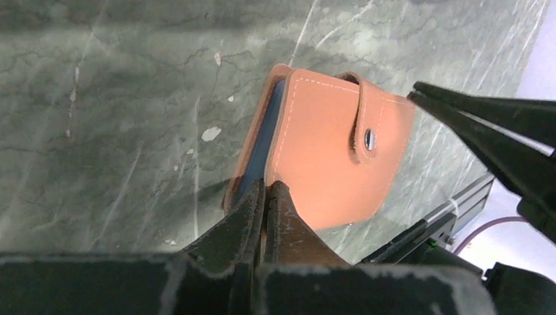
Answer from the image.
Input: nearer the camera? the spot at column 316, row 227 or the spot at column 226, row 129
Output: The spot at column 226, row 129 sits closer.
Input: If you measured straight from the spot at column 386, row 63 to the spot at column 359, row 146 with a ruler, what would you get?
Output: Approximately 7.8 cm.
Input: Estimate the camera's range to the spot at column 359, row 146.
Output: Close to 16.8 cm.
Input: Quick one: depth of the spot at column 386, row 63?
Output: 21.9 cm or so.
